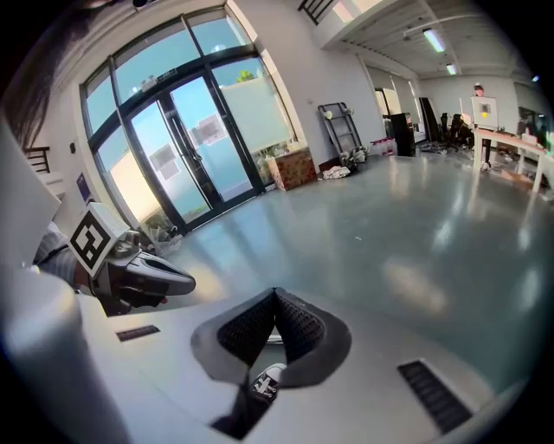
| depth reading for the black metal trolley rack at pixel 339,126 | 1.82 m |
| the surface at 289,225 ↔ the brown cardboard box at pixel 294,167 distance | 1.16 m |
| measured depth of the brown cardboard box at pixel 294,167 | 1.81 m |
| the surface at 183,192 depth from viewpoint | 1.86 m |
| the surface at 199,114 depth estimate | 1.49 m |
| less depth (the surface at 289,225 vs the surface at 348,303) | the surface at 348,303 |
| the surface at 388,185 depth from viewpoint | 0.97 m |
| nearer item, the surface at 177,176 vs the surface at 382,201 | the surface at 382,201 |
